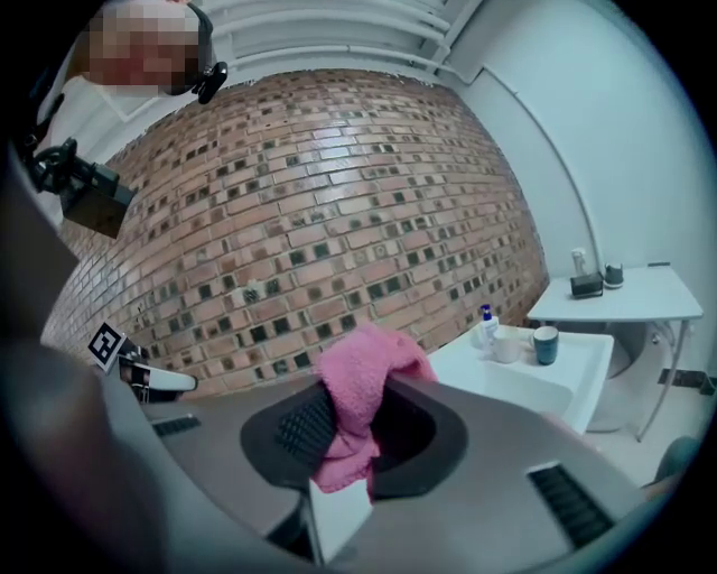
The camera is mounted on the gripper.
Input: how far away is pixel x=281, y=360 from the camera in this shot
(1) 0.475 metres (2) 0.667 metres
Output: (1)
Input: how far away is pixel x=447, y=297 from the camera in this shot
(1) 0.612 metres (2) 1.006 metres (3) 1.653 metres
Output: (1)
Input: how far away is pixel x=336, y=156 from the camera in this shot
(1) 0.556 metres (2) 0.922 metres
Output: (1)
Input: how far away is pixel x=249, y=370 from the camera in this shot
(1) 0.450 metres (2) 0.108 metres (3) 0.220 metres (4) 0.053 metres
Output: (1)
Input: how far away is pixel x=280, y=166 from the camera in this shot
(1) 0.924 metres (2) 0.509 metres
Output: (2)
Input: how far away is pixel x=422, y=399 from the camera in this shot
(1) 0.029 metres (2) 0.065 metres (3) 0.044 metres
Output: (2)
